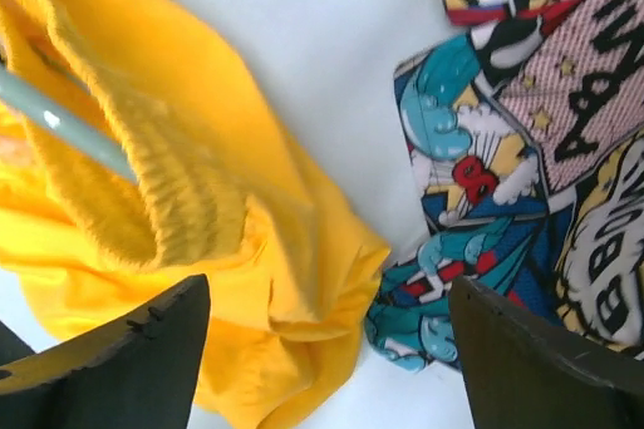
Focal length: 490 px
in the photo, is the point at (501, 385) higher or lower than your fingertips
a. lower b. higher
a
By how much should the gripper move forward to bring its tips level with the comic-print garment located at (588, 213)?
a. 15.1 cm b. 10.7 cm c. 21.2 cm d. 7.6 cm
b
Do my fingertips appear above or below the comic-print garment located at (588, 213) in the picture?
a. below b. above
a
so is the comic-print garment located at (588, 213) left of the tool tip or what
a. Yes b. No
b
